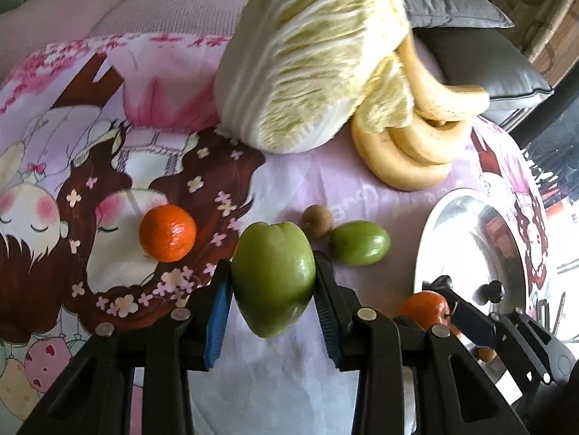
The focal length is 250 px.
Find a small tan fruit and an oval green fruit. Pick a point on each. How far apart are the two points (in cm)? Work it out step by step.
Small tan fruit: pixel (316, 223), depth: about 18.9 cm
Oval green fruit: pixel (359, 243), depth: about 17.9 cm
Gap in the image plane: about 3.5 cm
Depth gap = 18.9 - 17.9 = 1.0 cm
Distance = sqrt(gap in the image plane^2 + depth gap^2) = sqrt(3.5^2 + 1.0^2) = 3.6 cm
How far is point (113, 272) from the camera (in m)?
0.161
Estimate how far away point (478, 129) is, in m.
0.349
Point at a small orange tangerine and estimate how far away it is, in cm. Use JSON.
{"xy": [166, 232], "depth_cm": 15.5}
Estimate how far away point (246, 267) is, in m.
0.104
